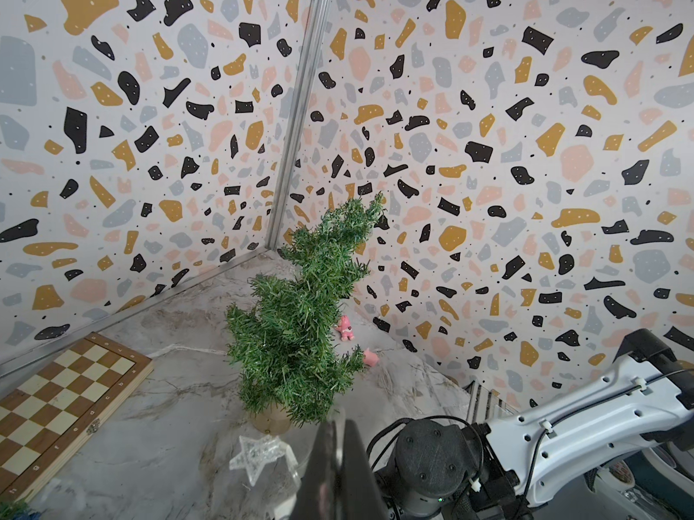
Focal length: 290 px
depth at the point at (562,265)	62.3cm.
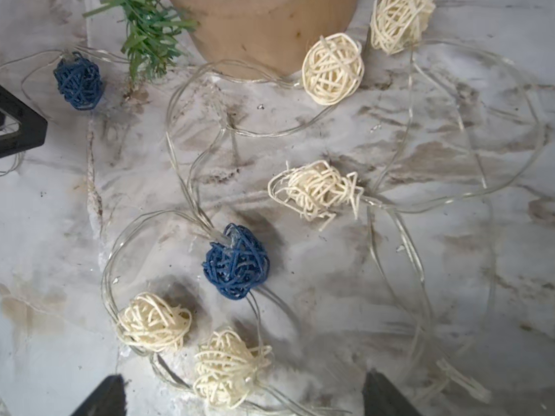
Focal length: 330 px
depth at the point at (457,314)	15.6cm.
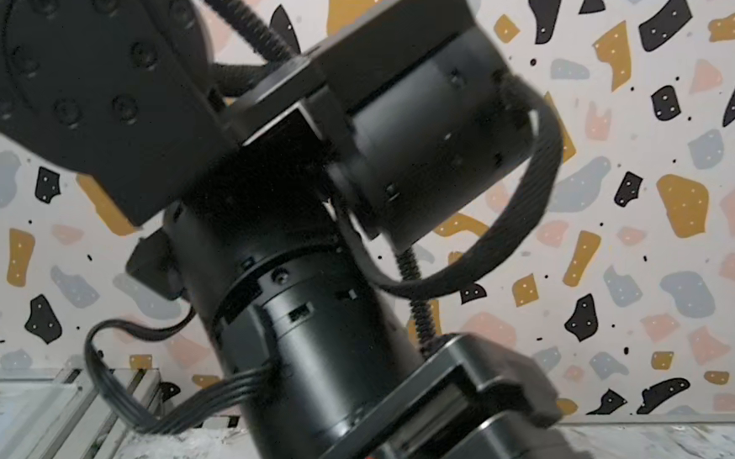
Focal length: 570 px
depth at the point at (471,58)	15.3cm.
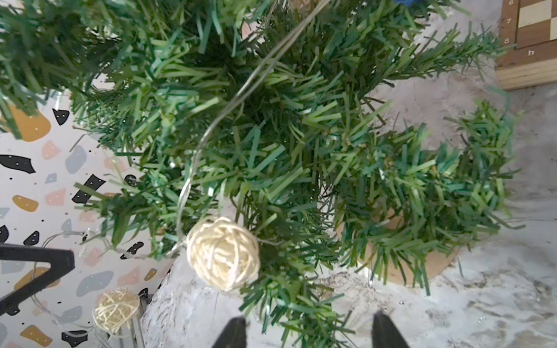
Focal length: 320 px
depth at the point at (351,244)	18.6cm.
